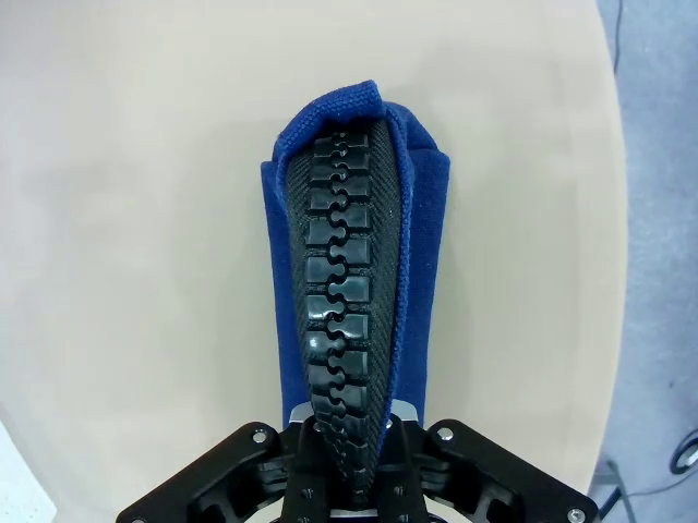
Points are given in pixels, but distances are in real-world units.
Pixel (670, 130) and pixel (215, 187) are 1.34 m apart.
The depth of pixel (215, 187) is 0.17 m.
How much farther pixel (197, 343) is than pixel (253, 109) from the camera: 0.04 m.
